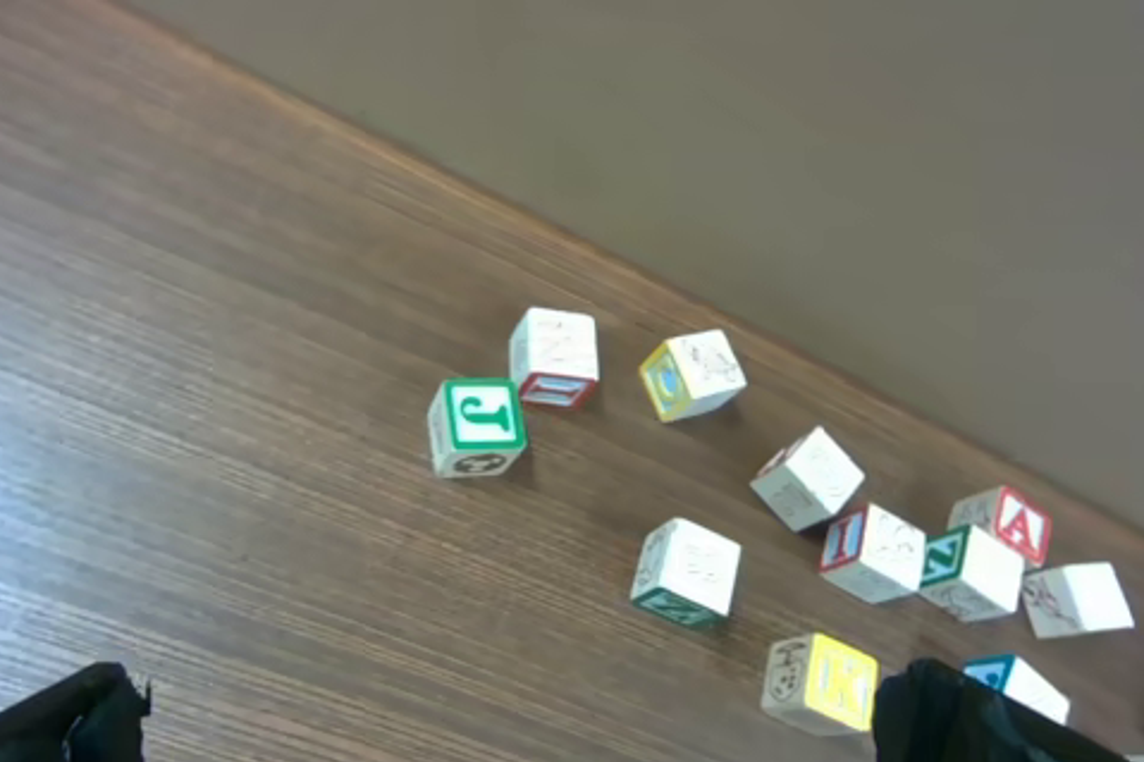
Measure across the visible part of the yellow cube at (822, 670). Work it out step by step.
Actual span ≈ 4.0 cm
Edge pixels: (811, 731), (829, 635)
Span in pixels = √((829 − 811)² + (731 − 635)²) = 98 px
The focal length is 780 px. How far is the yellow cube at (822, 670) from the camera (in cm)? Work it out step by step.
Depth = focal length × actual span / span in pixels = 780 × 4.0 / 98 = 31.8 cm
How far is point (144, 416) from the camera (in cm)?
29.1
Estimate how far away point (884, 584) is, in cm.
33.3
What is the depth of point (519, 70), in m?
0.329
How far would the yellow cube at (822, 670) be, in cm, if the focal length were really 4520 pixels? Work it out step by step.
Depth = focal length × actual span / span in pixels = 4520 × 4.0 / 98 = 184.5 cm
